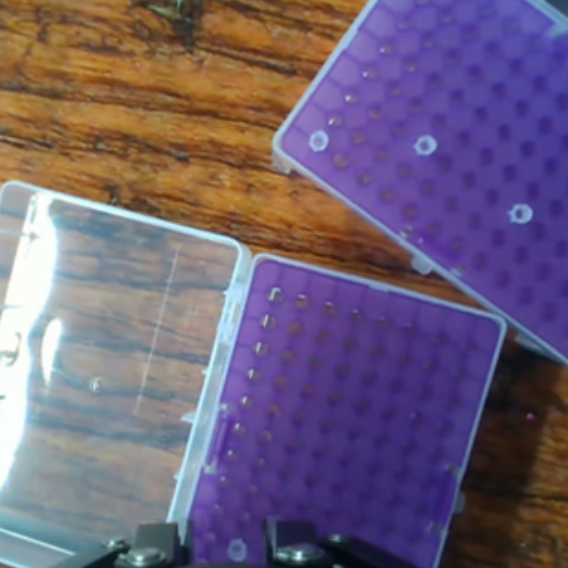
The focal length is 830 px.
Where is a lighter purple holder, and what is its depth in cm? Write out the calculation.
Pixel: (361, 424)
Edge pixels: (219, 404), (464, 468)
Apparent size = √((464 − 219)² + (468 − 404)²) = 253 px
Actual size ≈ 7.9 cm
Distance = focal length × actual size ÷ apparent size = 830 × 7.9 ÷ 253 = 25.9 cm
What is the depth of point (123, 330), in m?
0.30
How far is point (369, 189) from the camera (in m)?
0.26
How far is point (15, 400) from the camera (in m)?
0.30
